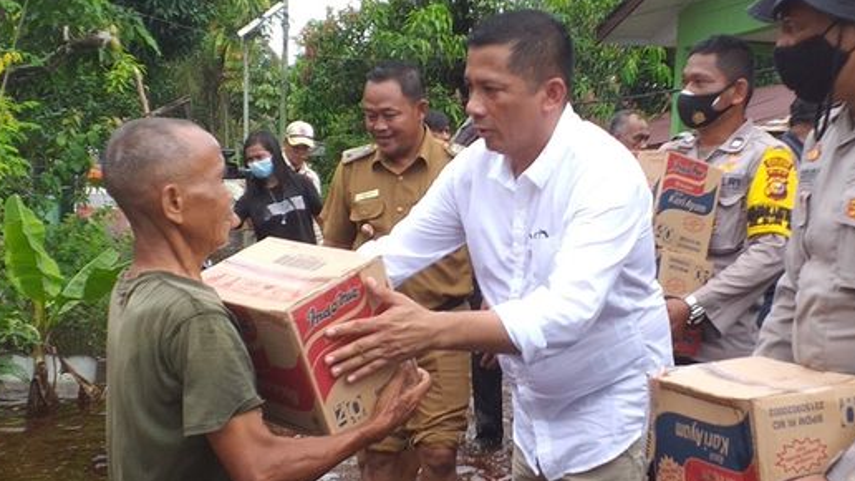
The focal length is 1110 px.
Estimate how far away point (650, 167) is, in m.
4.686
